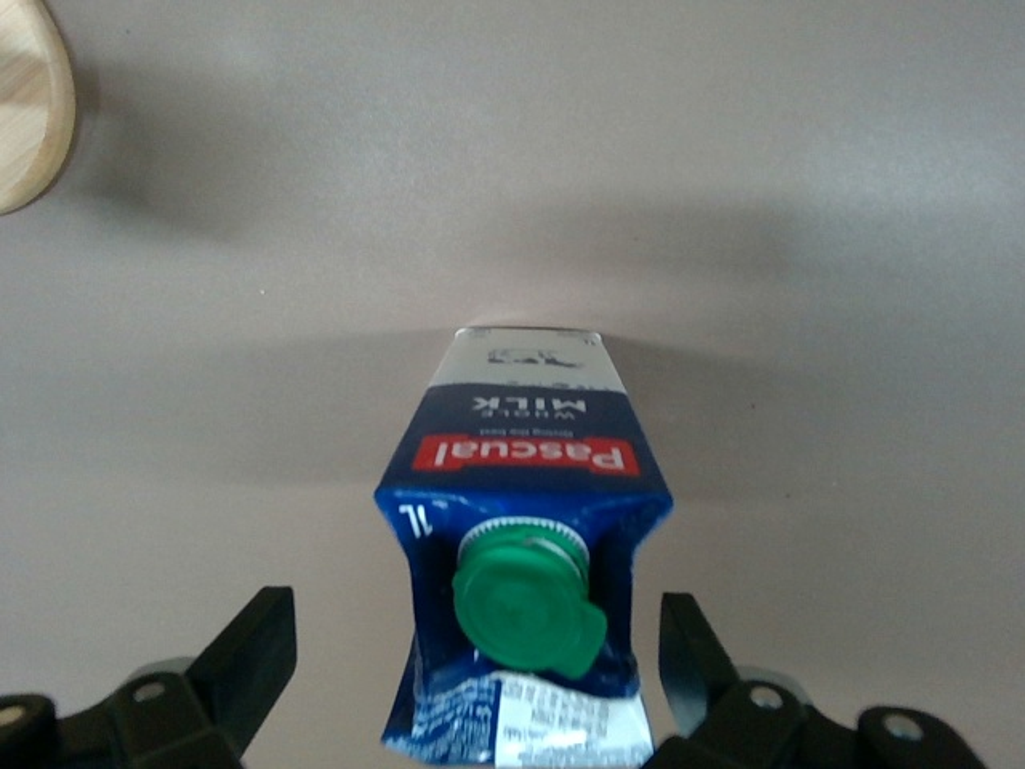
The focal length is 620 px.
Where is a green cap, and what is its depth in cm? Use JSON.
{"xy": [524, 612], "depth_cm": 13.6}
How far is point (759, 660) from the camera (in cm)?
38.1
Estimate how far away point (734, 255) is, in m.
0.311
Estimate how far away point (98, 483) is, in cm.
35.2
